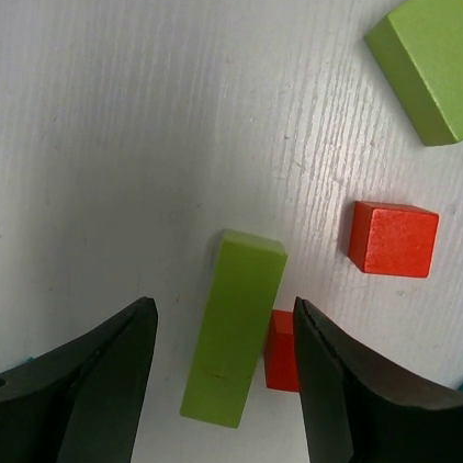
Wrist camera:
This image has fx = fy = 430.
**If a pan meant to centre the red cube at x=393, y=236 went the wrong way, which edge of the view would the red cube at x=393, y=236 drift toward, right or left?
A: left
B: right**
B: right

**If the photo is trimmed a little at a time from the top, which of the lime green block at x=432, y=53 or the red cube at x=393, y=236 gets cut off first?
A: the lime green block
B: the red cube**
A: the lime green block

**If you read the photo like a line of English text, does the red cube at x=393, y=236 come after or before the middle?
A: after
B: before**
A: after

